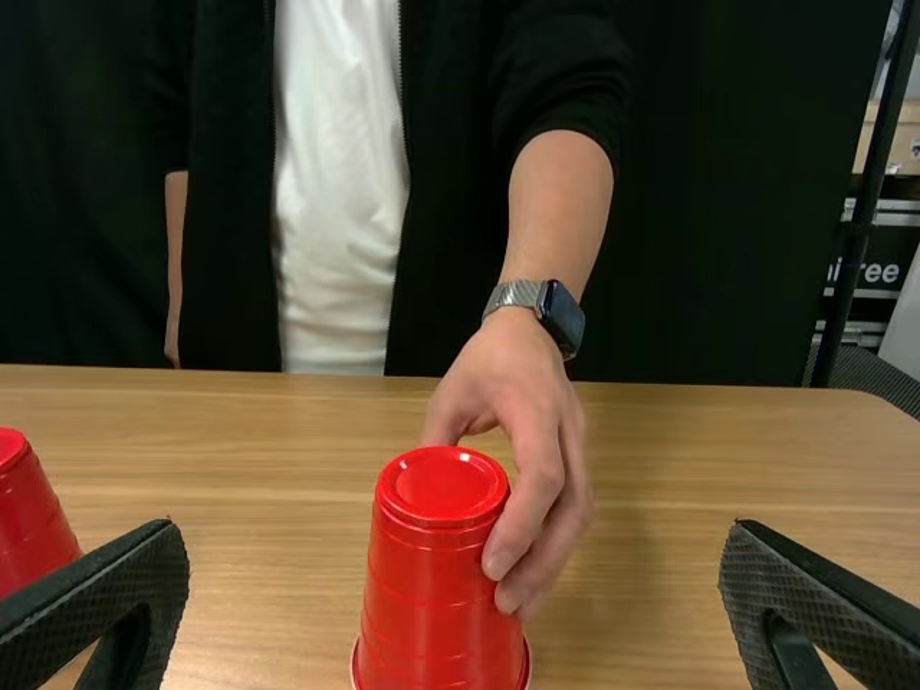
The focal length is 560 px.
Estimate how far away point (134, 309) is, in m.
0.764
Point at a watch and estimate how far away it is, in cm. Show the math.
Pixel: (557, 309)
Opposite edges: (496, 287), (582, 330)
Span in the image = sqrt((582 - 496)**2 + (330 - 287)**2) = 96 px
Actual span ~ 6.1 cm
Distance from the camera = focal length * actual span / span in the image = 560 * 6.1 / 96 = 35.6 cm
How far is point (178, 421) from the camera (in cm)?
54.4
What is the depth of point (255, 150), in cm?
58.8
